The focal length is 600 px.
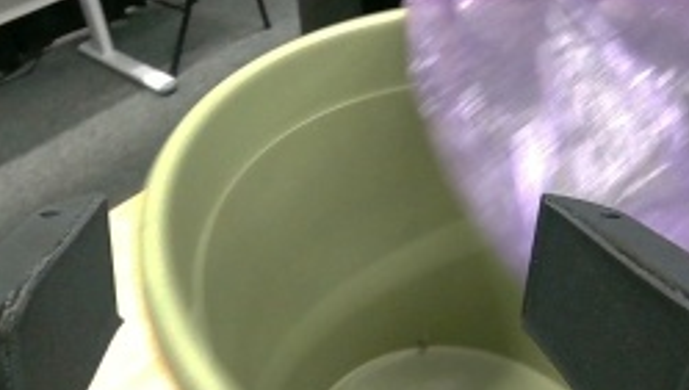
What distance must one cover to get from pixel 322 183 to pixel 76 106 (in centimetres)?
176.8

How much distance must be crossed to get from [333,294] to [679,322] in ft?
0.645

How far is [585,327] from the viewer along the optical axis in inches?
3.69

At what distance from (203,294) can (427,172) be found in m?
0.123

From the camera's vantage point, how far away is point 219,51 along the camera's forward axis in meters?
2.029

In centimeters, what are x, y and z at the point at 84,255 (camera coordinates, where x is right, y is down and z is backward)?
(-4.0, 0.9, -8.7)

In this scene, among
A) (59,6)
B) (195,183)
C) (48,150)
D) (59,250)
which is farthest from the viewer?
(59,6)

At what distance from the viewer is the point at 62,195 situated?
1.474 m

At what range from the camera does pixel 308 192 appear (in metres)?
0.245

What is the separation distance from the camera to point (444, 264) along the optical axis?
0.281 metres

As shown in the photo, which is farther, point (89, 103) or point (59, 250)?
point (89, 103)

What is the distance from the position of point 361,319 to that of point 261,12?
83.28 inches

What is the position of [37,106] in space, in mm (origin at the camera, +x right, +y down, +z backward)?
(-962, -279, -1793)

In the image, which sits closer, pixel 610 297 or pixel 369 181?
pixel 610 297

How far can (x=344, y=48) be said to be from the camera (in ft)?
0.778

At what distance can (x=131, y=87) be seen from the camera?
1867mm

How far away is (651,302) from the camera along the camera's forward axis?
0.264 ft

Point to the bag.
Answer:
(684,112)
